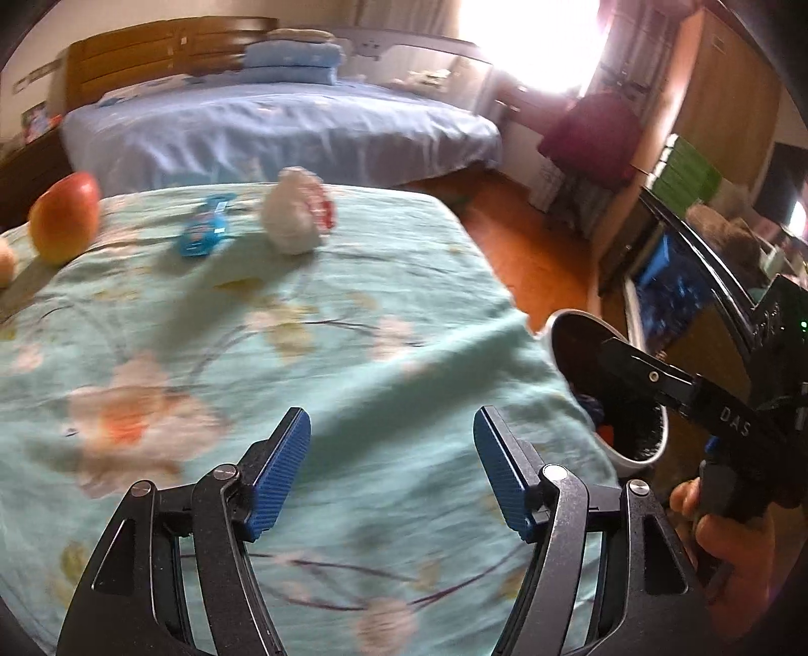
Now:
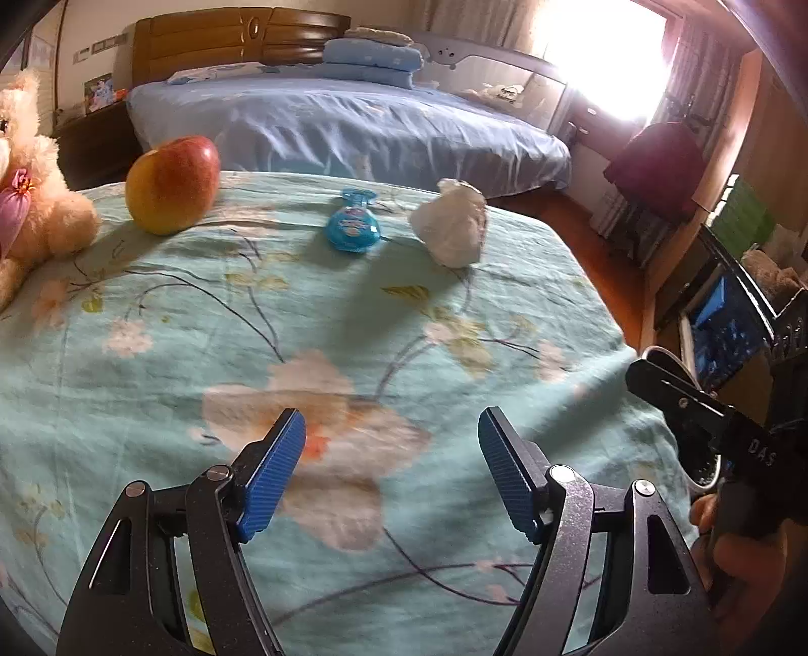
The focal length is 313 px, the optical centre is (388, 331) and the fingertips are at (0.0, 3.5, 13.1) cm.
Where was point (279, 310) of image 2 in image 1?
[128, 318]
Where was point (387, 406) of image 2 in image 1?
[196, 395]
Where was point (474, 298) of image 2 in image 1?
[310, 282]
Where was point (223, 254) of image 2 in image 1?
[98, 275]
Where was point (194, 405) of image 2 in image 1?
[64, 405]
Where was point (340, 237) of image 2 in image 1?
[186, 243]
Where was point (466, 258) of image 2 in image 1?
[302, 242]
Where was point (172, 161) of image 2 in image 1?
[53, 201]
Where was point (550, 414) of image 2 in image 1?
[365, 395]
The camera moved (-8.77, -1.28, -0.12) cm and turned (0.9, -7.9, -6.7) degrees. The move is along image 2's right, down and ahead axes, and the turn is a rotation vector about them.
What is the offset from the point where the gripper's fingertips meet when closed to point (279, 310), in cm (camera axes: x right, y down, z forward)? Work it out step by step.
Match in image 1: (128, 318)
Lens distortion: too large to triangulate
Depth by eye ≈ 18.7 cm
Right of the camera ≈ -6.8 cm
Down from the camera ≈ -1.3 cm
Offset = (right, down, depth) - fingertips = (-6.8, -1.3, 18.7) - (0.0, 3.5, 13.1) = (-6.8, -4.8, 5.6) cm
Would closing now pinch that exact spot? no
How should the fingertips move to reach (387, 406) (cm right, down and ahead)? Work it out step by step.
Match in image 1: (196, 395)
Lens distortion: too large to triangulate
Depth by eye ≈ 15.9 cm
Right of the camera = (x - centre x) * depth / focal length = (387 - 388) * 15.9 / 313 = -0.1 cm
Down from the camera = (y - centre y) * depth / focal length = (406 - 331) * 15.9 / 313 = 3.8 cm
Offset = (right, down, depth) - fingertips = (-0.1, 3.8, 15.9) - (0.0, 3.5, 13.1) = (-0.1, 0.3, 2.8) cm
Would closing now pinch that exact spot? no
